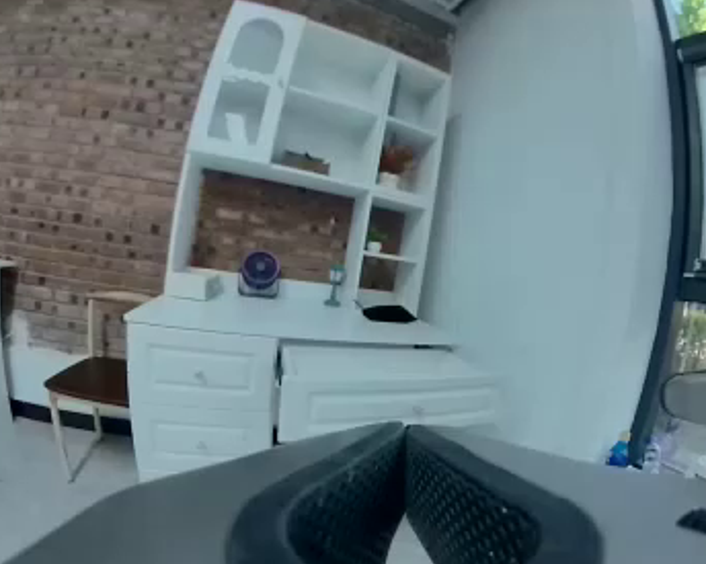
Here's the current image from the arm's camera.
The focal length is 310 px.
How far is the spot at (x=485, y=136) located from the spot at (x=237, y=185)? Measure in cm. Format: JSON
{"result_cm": 115}
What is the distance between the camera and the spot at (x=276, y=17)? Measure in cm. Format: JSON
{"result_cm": 100}
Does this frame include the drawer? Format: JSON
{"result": true}
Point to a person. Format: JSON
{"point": null}
